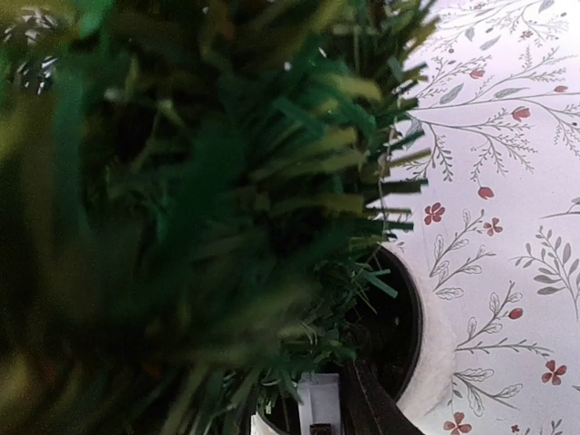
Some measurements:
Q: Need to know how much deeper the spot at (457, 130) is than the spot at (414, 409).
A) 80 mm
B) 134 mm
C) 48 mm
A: A
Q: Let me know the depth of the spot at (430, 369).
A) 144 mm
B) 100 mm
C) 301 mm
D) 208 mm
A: A
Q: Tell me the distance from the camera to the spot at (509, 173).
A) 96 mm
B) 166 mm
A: B
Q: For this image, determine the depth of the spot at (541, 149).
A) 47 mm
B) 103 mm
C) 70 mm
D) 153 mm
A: D
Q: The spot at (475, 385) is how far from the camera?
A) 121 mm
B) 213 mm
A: A
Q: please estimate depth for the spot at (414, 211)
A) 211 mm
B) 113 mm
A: A
